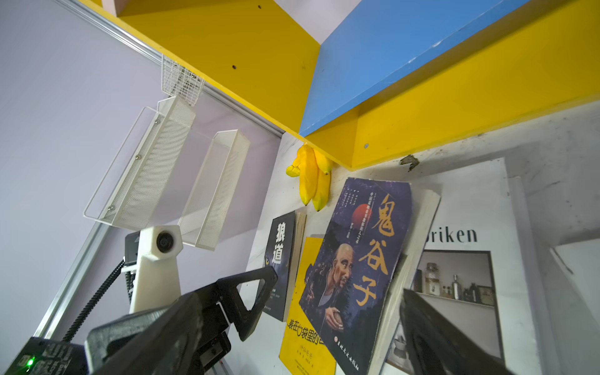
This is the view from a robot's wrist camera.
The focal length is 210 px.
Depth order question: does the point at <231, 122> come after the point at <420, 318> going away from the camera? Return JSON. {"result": true}
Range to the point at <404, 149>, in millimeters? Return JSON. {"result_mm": 330}
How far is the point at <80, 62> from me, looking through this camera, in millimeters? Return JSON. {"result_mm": 560}
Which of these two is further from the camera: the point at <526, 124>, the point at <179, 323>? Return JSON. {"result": "point at <526, 124>"}
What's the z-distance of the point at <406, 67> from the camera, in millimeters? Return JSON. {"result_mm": 203}
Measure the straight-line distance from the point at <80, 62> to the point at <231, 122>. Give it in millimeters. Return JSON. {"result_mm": 408}
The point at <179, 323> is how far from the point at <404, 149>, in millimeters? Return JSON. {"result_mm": 344}
